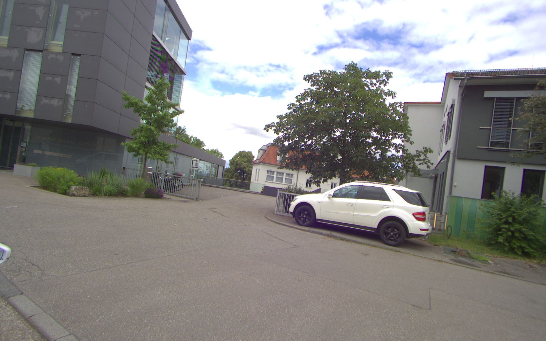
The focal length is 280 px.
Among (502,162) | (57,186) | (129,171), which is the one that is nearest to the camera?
(57,186)

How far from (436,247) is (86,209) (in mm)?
10321

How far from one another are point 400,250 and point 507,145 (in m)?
10.2

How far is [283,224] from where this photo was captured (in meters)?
9.83

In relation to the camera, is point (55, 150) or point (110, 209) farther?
point (55, 150)

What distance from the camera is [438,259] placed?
7.51 m

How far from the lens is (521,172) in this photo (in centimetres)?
1328

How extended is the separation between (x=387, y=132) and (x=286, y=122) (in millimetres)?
4319

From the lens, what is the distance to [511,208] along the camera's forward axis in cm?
973

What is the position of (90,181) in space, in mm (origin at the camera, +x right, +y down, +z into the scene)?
(-7802, 144, 11883)

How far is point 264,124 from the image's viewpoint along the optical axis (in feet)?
48.0

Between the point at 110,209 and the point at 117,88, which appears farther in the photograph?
the point at 117,88

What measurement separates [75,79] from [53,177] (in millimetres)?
6040

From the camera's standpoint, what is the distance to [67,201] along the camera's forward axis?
846 centimetres

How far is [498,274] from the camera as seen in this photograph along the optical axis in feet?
22.4

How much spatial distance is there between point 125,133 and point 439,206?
732 inches

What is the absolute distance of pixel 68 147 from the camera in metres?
16.7

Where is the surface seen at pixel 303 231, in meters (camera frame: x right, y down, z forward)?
(0.93, 1.66, 9.06)

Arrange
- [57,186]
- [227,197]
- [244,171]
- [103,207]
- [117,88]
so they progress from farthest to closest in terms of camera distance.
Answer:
[244,171]
[227,197]
[117,88]
[57,186]
[103,207]

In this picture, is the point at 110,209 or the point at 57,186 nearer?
the point at 110,209

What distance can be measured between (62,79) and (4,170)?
21.8ft

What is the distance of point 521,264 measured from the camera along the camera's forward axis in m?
8.02

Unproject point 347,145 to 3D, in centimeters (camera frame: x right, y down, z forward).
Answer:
(342, -144, 1308)
